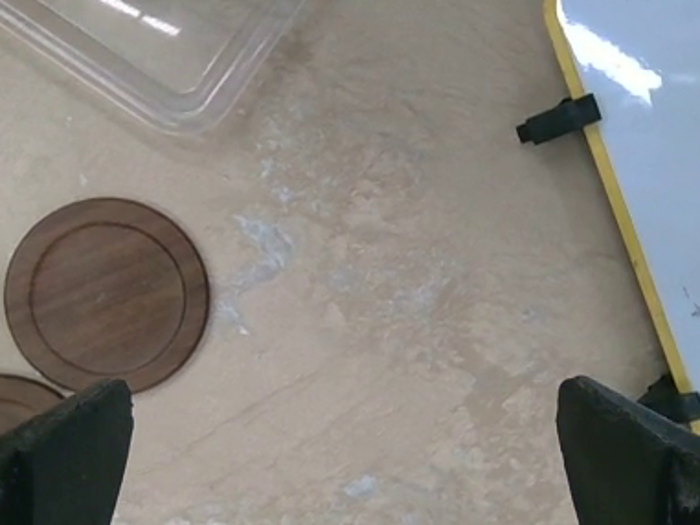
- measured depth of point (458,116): 357 millimetres
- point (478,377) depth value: 354 millimetres
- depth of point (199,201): 338 millimetres
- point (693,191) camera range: 326 millimetres
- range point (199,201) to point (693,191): 225 millimetres
